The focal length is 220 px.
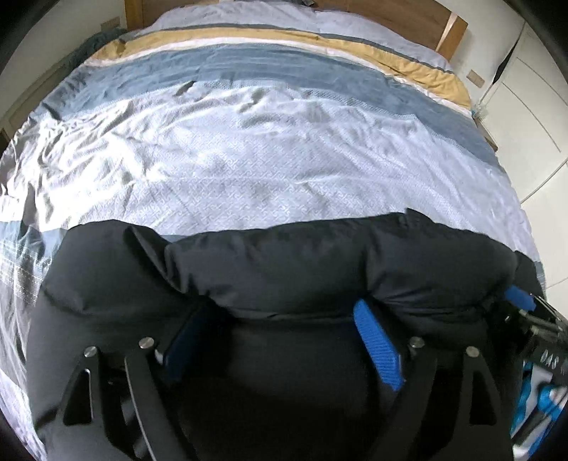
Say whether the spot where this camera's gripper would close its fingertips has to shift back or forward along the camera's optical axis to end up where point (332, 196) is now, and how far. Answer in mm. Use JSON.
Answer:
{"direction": "forward", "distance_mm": 112}

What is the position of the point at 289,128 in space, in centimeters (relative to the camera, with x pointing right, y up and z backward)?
(1.0, 15.5, -28.0)

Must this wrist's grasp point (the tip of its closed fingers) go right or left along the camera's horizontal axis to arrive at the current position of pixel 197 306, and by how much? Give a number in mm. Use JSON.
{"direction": "left", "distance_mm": 43}

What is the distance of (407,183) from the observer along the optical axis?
276mm

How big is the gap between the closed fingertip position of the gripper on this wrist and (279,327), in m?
0.022

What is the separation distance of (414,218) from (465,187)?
329 millimetres

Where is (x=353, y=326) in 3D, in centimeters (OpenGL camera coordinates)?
(4.1, -5.0, -11.3)

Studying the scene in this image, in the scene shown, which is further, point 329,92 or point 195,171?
point 329,92

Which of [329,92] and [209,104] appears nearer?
[209,104]

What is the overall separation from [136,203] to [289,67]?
43.0 cm

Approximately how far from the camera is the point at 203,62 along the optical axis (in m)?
0.360

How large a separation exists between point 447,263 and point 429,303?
0.028 meters

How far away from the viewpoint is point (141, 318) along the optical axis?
0.341 feet

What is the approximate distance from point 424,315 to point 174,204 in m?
0.238

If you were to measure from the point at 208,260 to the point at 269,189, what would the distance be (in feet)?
0.444

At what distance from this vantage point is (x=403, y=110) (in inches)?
14.71

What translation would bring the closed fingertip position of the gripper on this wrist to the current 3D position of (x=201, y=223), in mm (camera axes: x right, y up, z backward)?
(-79, 50, -73)

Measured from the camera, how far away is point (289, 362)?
9.9 cm

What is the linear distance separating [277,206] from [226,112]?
0.182 m

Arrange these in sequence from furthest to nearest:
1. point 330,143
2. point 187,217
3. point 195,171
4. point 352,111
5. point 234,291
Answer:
point 352,111, point 330,143, point 195,171, point 187,217, point 234,291

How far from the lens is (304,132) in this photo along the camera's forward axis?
0.282m

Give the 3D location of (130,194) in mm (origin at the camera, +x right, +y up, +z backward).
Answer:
(-175, 51, -204)

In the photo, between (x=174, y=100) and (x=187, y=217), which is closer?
(x=187, y=217)

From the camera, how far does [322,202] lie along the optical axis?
0.776 ft

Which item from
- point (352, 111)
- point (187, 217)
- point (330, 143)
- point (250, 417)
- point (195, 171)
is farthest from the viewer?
point (352, 111)

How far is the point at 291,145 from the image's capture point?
0.873 feet

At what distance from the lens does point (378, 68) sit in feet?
1.695
